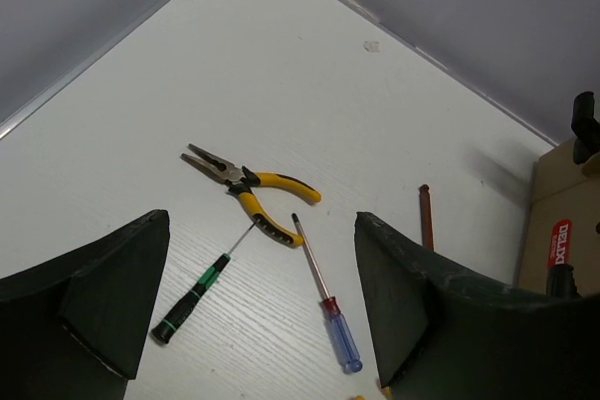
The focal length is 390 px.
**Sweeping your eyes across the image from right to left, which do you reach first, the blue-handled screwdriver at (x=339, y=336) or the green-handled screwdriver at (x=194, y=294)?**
the blue-handled screwdriver

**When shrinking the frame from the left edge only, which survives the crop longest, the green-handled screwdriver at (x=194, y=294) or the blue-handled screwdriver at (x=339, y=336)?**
the blue-handled screwdriver

